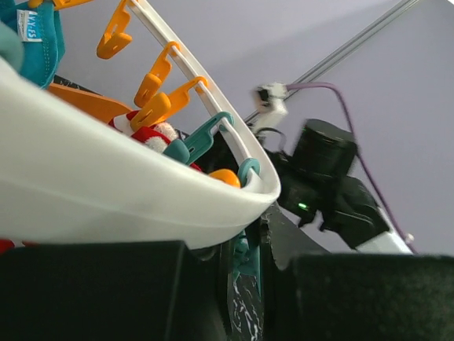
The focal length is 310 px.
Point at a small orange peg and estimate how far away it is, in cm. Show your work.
Pixel: (152, 113)
Opposite edges: (144, 107), (159, 122)
Span in the image = √((159 − 144)² + (122 − 107)²) = 21 px
Actual span ≈ 1.4 cm
Depth = focal length × actual span / span in the image = 310 × 1.4 / 21 = 20.7 cm
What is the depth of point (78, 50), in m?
0.719
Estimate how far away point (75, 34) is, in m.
0.685
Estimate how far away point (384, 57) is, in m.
1.015
